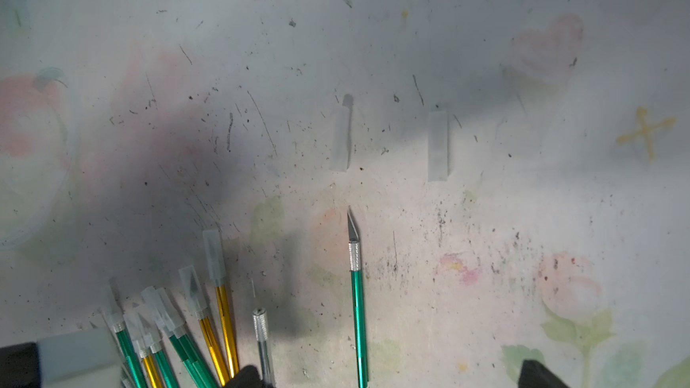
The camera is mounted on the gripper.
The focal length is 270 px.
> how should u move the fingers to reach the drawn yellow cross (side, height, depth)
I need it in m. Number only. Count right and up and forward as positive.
+0.144, +0.065, +0.092
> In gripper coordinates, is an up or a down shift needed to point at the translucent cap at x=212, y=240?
down
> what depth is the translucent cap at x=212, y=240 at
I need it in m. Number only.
0.241
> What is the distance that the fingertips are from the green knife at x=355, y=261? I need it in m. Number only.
0.114
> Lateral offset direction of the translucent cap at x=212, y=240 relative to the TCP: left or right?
left
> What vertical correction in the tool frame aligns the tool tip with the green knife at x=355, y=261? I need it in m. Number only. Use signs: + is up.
-0.029
